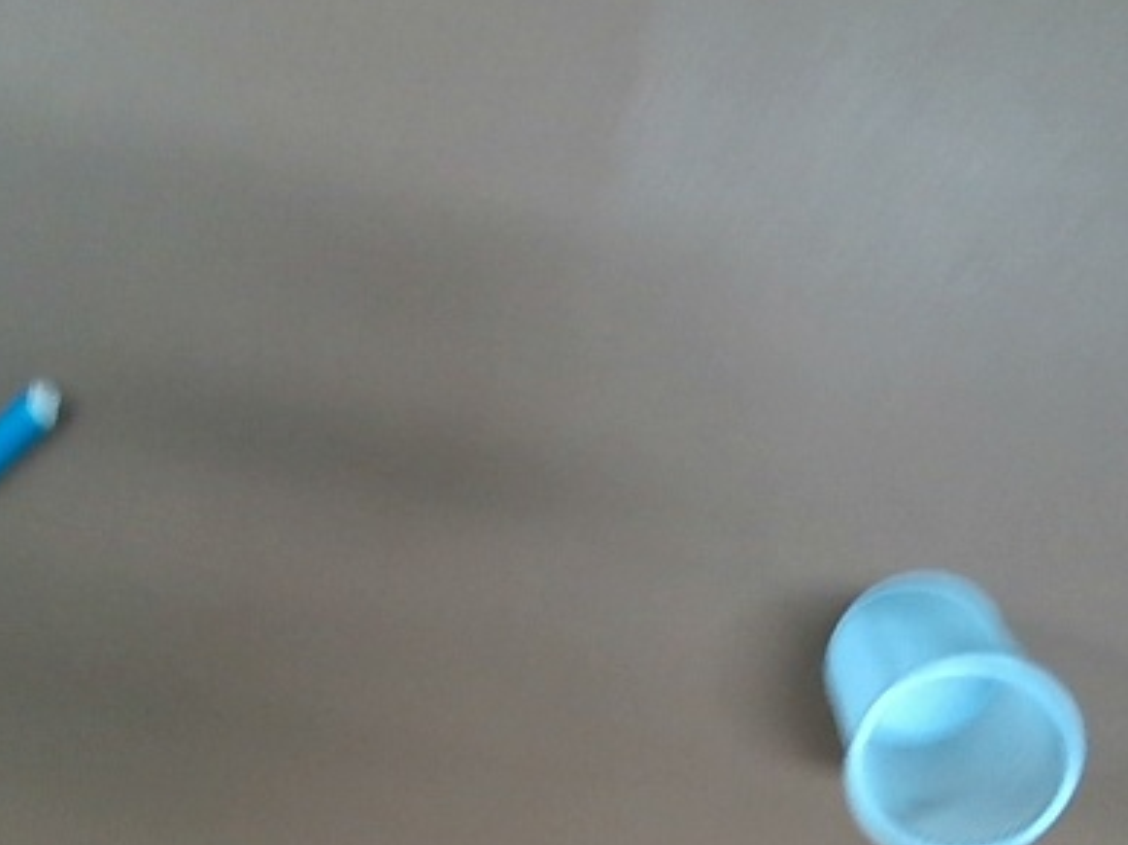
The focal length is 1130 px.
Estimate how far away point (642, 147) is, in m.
0.47
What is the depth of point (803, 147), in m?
0.47
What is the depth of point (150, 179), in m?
0.47
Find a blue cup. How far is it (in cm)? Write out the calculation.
Position in the image: (966, 738)
Edges: (844, 616), (1031, 840)
Size in pixels = sqrt((1031 - 844)^2 + (840 - 616)^2) = 292 px
Real size ≈ 12.1 cm
Distance = focal length * real size / size in pixels = 1130 * 12.1 / 292 = 46.8 cm
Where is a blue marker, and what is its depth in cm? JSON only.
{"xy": [33, 415], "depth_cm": 48.8}
